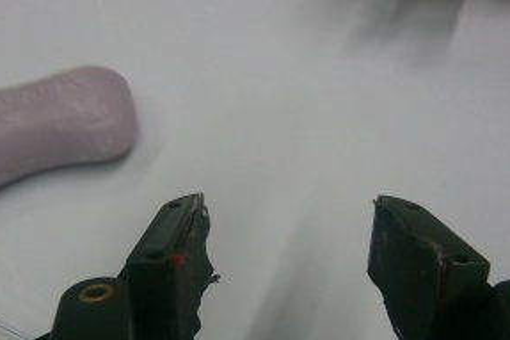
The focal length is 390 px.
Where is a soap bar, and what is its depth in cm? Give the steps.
Location: (23, 129)
Edge pixels: (13, 87), (35, 173)
Span in the image = √((35 − 13)² + (173 − 87)²) = 89 px
Real span ≈ 3.9 cm
Depth = focal length × real span ÷ span in the image = 390 × 3.9 ÷ 89 = 17.1 cm
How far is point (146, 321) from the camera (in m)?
0.077
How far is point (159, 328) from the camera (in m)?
0.077
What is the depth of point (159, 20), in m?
0.240
